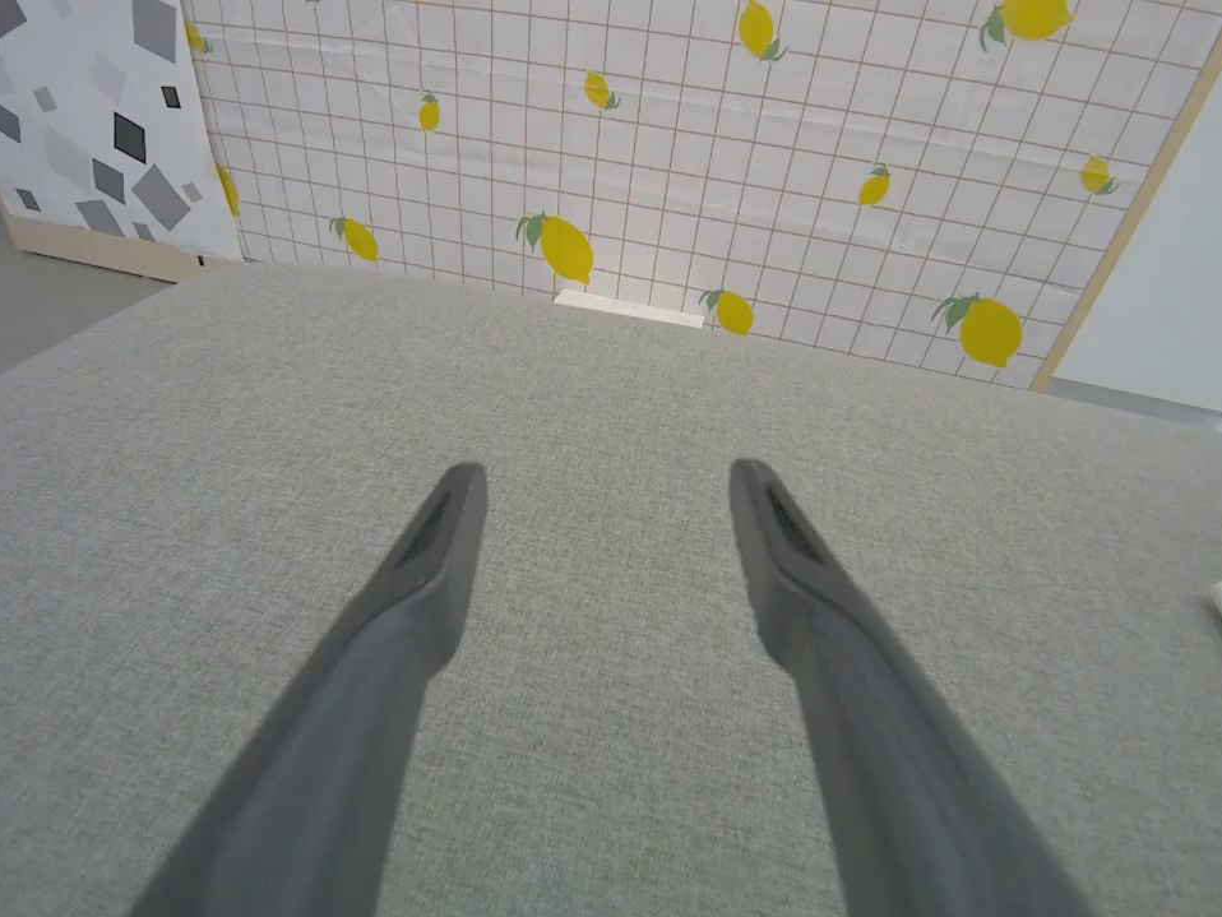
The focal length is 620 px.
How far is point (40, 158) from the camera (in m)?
1.035
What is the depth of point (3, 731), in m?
0.168
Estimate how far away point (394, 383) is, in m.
0.315
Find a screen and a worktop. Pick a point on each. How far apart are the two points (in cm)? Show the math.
Screen: at (666, 126), depth ≈ 78.4 cm
Worktop: at (600, 370), depth ≈ 33.9 cm
Gap in the image plane ≈ 37.0 cm
Depth gap = 78.4 - 33.9 = 44.5 cm
Distance = √(gap in the image plane² + depth gap²) = √(37.0² + 44.5²) = 57.9 cm
